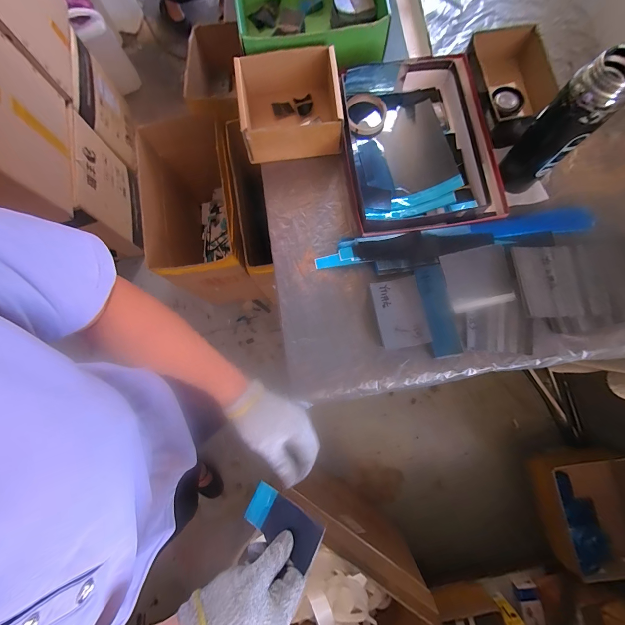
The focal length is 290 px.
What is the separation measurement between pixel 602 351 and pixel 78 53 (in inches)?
86.60

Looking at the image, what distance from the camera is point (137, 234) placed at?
4.354ft

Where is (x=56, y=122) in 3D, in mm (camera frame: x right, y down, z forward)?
(-983, -731, 1117)

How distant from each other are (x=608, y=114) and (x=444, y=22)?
526mm

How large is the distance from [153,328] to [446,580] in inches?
55.07

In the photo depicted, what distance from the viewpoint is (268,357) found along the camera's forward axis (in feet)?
4.438

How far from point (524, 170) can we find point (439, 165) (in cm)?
17.2

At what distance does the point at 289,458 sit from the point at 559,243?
63.3 centimetres

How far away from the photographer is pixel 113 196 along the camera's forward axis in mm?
1232

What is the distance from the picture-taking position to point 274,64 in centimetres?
60.8

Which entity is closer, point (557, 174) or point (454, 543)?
point (557, 174)

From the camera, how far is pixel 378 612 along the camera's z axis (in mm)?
839

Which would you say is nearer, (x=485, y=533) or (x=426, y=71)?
(x=426, y=71)

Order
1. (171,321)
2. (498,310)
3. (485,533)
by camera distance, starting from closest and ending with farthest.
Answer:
(171,321)
(498,310)
(485,533)

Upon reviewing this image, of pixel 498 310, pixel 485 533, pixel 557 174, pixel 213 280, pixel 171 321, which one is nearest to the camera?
pixel 171 321

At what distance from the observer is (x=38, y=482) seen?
0.180 metres

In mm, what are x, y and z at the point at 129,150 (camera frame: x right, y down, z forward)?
(-880, -779, 1396)

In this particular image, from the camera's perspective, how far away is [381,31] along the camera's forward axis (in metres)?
0.617

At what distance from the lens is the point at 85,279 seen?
10.20 inches

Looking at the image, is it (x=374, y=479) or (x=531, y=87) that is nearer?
(x=531, y=87)

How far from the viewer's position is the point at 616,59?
1.327 ft

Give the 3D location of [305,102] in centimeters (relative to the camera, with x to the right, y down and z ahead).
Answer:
(-1.6, -46.2, 64.0)

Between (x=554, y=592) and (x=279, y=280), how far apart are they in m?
1.463
